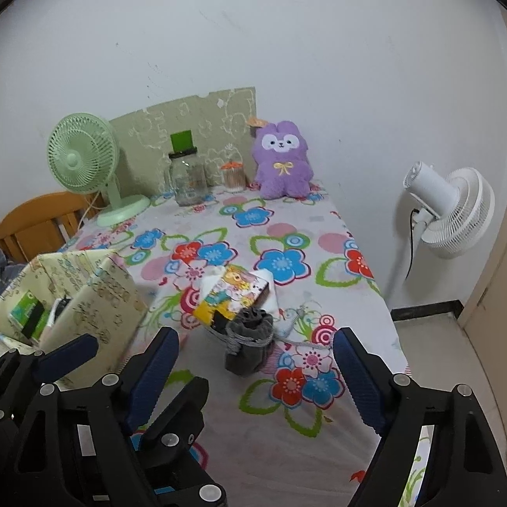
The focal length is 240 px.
If the grey drawstring pouch is nudged a bit to the right in the camera view, does the horizontal gap between it and the green fan at 84,160 shrink?

no

In top-left-origin pixel coordinates, is the y of the grey drawstring pouch minus the y of the green fan at 84,160 positive or negative?

positive

To make the green fan at 84,160 bump the yellow cartoon tissue pack by a sideways shove, should the shove go rightward or leftward, as the camera sees it?

rightward

Of two statements, 'the white floor fan at 448,210 is left of the centre' and 'the white floor fan at 448,210 is right of the centre', which is false, the first or the second?

the first

If this photo were flipped upside down, would the white floor fan at 448,210 appear below the yellow cartoon tissue pack?

yes

After a horizontal flip of the image, would the white floor fan at 448,210 sit on the left side of the yellow cartoon tissue pack?

yes

